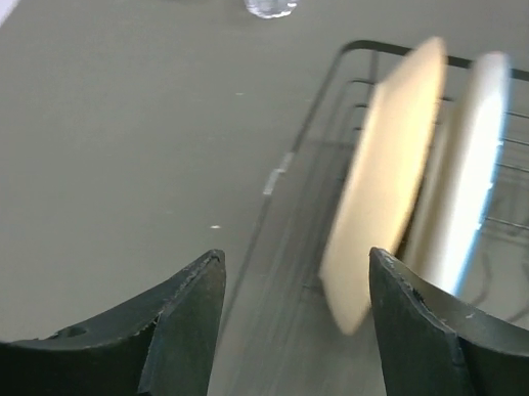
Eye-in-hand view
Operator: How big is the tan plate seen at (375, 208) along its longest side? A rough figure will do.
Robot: 17 cm
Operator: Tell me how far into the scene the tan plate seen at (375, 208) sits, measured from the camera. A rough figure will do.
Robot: 19 cm
